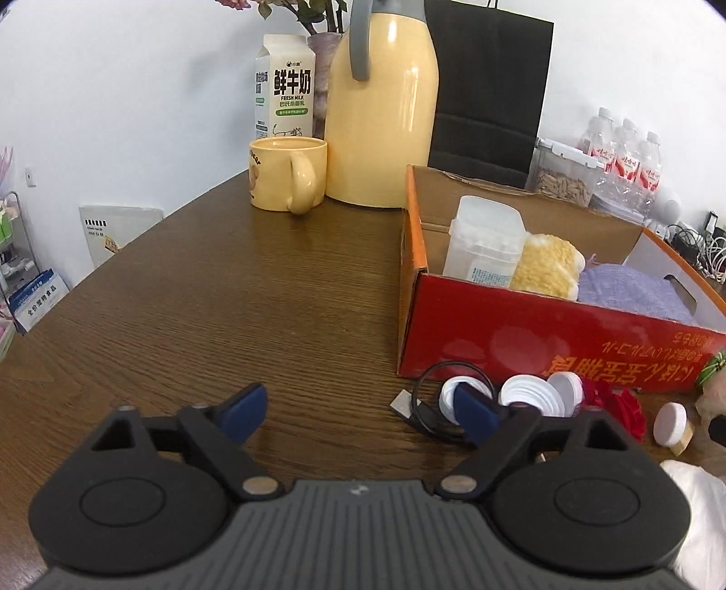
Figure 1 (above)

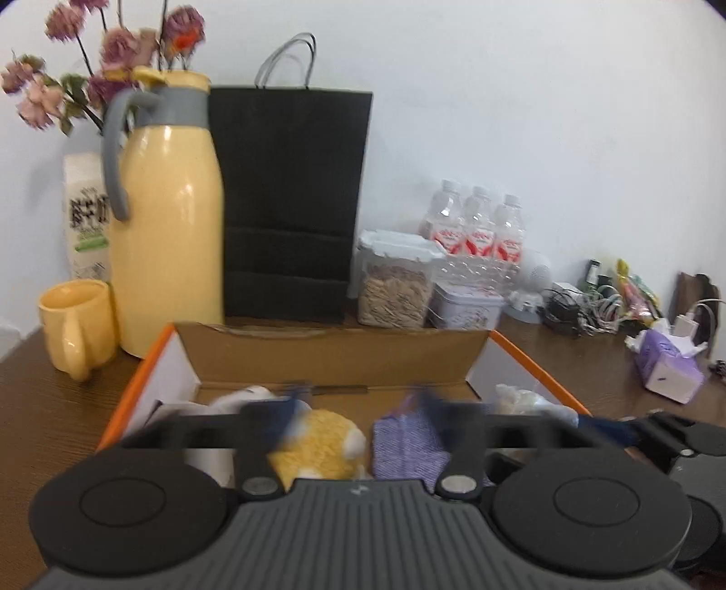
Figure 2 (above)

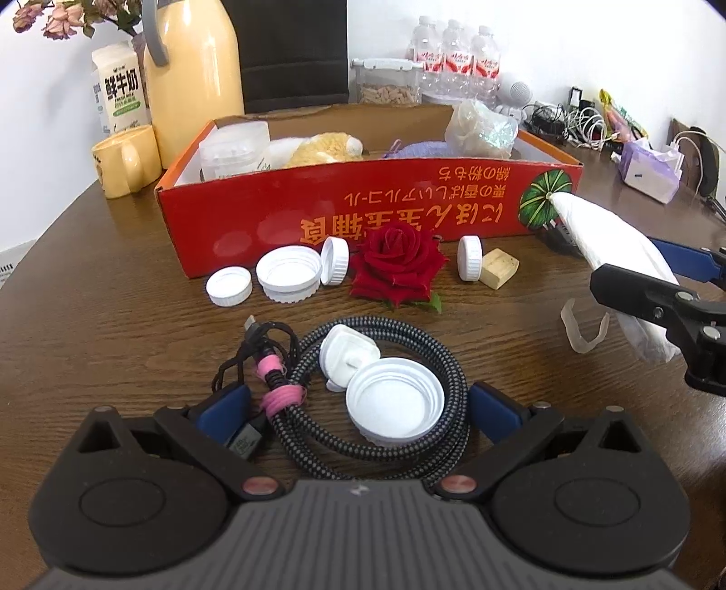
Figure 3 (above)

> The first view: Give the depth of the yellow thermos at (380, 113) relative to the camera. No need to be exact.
roughly 0.34m
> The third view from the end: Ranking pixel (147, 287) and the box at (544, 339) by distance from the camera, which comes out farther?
pixel (147, 287)
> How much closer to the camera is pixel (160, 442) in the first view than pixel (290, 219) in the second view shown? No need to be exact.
0.36m
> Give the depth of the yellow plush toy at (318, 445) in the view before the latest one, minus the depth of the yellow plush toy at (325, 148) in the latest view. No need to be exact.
-0.08m
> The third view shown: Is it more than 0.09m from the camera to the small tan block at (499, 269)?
yes
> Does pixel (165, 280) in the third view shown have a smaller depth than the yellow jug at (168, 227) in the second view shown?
yes
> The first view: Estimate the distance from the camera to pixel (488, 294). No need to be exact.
roughly 0.15m
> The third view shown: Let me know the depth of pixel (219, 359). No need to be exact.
roughly 0.17m
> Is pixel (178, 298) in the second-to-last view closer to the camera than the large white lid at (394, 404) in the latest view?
no
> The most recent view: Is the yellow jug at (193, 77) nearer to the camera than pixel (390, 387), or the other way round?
pixel (390, 387)
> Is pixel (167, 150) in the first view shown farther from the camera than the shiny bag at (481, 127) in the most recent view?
yes
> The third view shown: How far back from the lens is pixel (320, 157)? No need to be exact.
roughly 0.25m
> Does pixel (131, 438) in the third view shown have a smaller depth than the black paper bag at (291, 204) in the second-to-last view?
yes
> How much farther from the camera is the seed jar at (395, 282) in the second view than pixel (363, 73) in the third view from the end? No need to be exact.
0.16m
